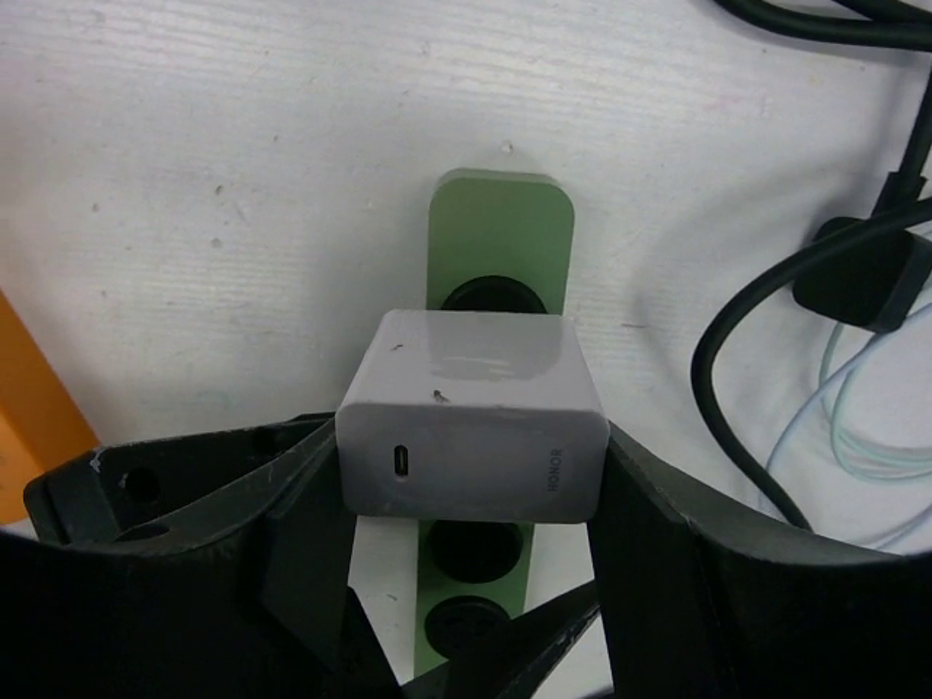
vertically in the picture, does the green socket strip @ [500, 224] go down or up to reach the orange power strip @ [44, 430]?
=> Down
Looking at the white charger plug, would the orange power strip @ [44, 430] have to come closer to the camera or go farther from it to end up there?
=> Closer
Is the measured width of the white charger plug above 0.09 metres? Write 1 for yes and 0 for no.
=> 0
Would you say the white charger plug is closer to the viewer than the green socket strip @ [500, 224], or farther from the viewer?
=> Closer
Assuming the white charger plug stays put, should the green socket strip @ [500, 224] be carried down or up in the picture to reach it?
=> Down
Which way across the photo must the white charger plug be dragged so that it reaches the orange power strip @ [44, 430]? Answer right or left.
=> Left
